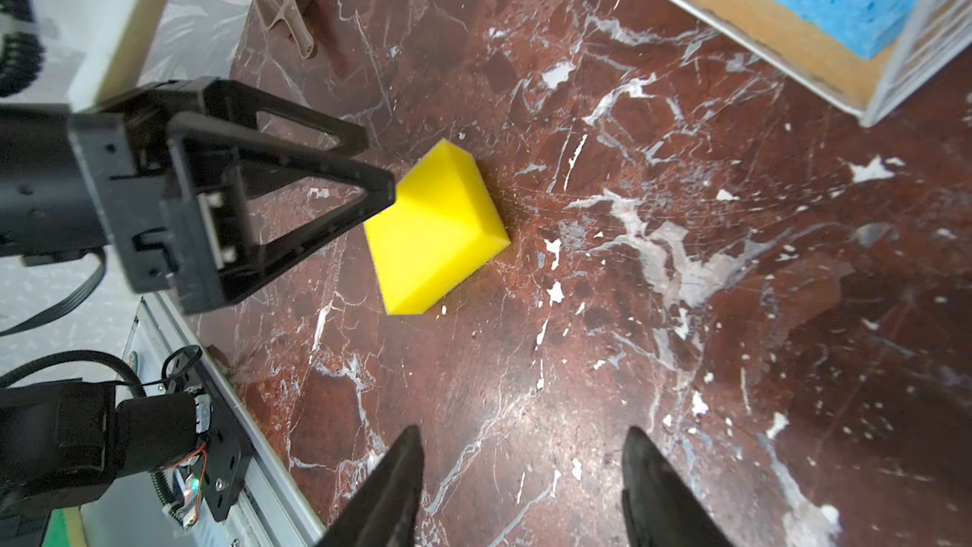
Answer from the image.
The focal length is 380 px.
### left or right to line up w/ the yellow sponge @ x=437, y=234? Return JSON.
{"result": "left"}

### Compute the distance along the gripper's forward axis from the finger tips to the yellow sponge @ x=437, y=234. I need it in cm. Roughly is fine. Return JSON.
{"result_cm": 14}

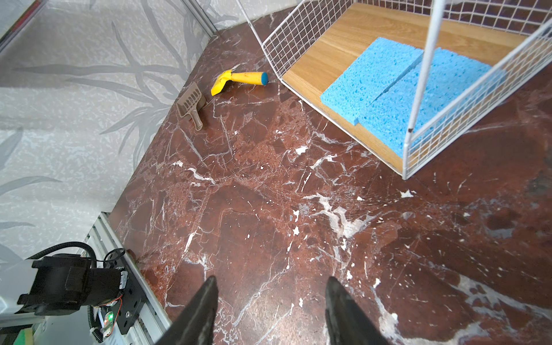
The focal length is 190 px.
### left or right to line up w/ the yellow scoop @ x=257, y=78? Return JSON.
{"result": "left"}

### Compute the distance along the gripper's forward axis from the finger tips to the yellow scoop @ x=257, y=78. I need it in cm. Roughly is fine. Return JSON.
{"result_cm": 41}

